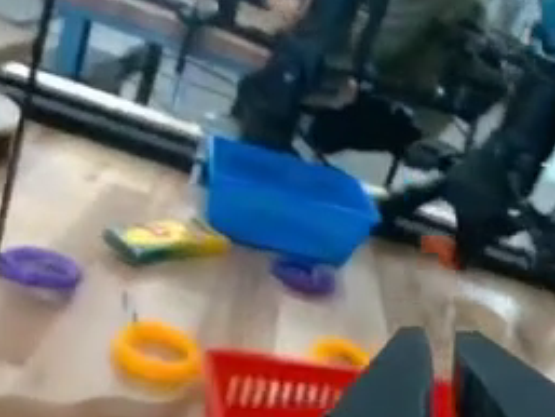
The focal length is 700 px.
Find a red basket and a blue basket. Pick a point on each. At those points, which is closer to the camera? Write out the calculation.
Red basket: pixel (271, 396), depth ≈ 37.2 cm
Blue basket: pixel (290, 208), depth ≈ 59.6 cm
Depths: 37.2 < 59.6
Answer: red basket
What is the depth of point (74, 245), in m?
0.493
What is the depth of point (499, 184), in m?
0.665
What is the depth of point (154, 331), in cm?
42.4
